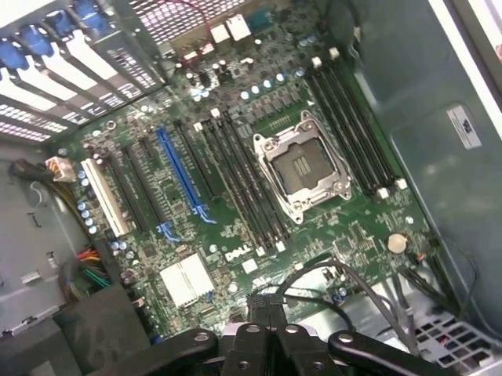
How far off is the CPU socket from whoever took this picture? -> 12.6 in
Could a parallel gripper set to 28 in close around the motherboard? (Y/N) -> Y
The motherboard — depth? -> 12.6 in
